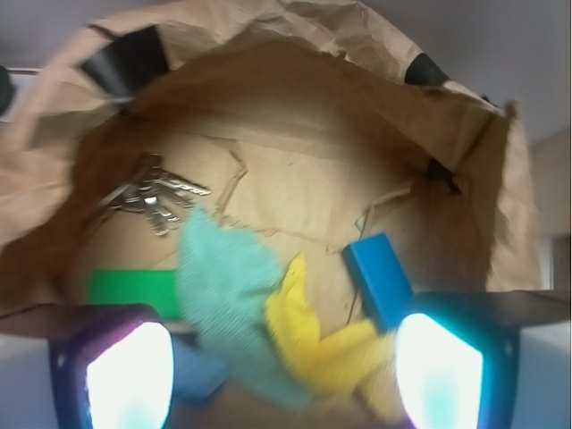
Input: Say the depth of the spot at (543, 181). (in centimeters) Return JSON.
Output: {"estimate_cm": 21.0}
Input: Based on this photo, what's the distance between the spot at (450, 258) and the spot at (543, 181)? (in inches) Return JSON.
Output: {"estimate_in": 4.0}
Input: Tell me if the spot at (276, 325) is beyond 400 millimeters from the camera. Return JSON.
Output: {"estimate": false}
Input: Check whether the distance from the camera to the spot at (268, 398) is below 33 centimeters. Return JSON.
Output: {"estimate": true}
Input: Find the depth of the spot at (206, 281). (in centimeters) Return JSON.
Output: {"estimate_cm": 16.9}
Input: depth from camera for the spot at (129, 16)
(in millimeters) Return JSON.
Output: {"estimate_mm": 125}
